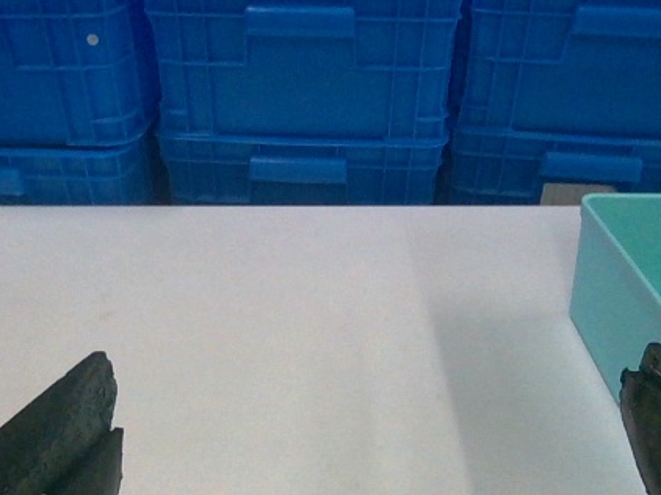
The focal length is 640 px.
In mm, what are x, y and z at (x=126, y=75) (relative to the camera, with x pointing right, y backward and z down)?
(-199, -607, -167)

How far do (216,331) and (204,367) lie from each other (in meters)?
0.04

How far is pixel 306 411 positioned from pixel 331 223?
0.24 meters

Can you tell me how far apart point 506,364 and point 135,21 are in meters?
0.46

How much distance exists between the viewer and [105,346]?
0.47m

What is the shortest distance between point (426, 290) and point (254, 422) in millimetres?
191

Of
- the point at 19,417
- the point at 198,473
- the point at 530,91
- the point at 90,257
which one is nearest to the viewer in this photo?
the point at 19,417

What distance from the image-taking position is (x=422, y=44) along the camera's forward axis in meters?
0.61

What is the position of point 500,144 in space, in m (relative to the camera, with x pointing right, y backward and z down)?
(0.187, -0.696, -0.113)

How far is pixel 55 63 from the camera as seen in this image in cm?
57.8

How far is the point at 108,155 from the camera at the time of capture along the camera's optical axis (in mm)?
623

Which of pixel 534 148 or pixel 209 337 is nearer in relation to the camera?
pixel 209 337

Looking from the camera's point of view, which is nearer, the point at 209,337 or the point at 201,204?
the point at 209,337

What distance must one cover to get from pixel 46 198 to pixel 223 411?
14.08 inches

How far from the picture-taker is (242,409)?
0.42 meters

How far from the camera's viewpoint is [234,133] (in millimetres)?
665

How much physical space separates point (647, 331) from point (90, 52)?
1.669 ft

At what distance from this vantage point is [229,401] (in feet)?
1.40

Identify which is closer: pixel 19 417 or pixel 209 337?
pixel 19 417

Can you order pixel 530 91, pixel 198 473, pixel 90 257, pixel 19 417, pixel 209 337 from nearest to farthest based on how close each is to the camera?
pixel 19 417, pixel 198 473, pixel 209 337, pixel 90 257, pixel 530 91

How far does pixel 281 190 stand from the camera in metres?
0.69

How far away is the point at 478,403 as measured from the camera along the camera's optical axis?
426 millimetres

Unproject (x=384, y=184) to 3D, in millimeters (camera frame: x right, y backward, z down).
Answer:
(58, -690, -69)
